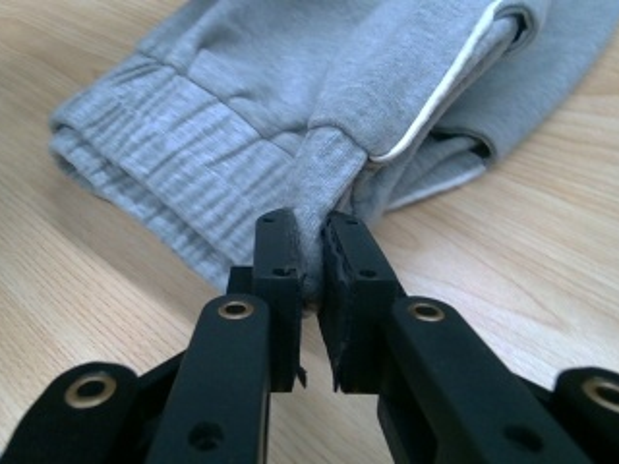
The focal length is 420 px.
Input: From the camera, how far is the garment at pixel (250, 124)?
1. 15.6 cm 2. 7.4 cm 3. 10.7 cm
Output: 1
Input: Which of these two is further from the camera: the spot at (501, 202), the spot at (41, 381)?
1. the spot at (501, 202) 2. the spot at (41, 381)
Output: 1
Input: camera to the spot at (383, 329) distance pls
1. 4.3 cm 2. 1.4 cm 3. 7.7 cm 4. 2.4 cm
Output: 3
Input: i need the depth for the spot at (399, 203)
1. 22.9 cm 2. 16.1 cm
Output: 2
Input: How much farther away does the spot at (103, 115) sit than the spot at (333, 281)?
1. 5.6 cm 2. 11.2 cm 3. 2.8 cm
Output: 1
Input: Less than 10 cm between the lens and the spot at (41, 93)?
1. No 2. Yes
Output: 1
